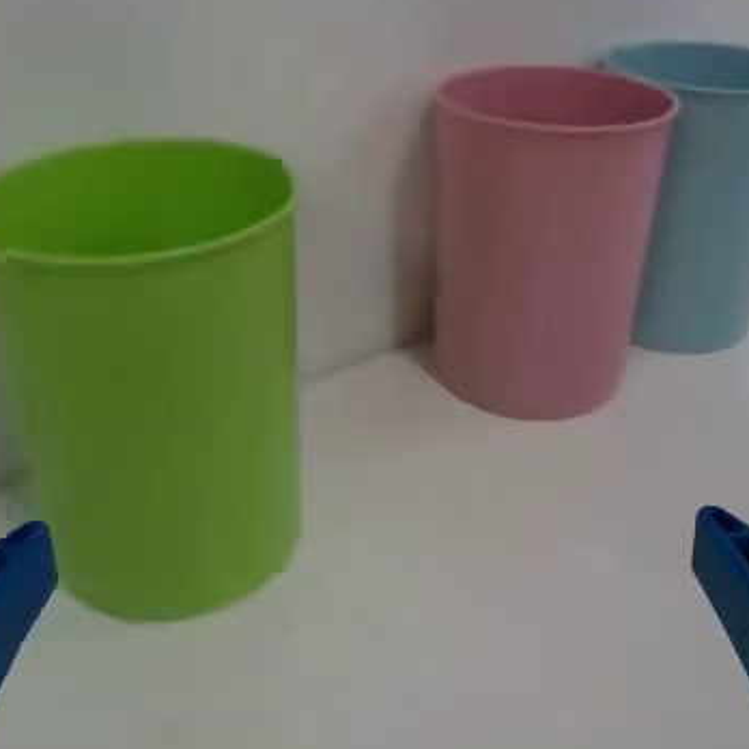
**The light blue bin @ [715, 190] or the lime green bin @ [143, 375]: which one is farther away from the camera?
A: the light blue bin
B: the lime green bin**
A: the light blue bin

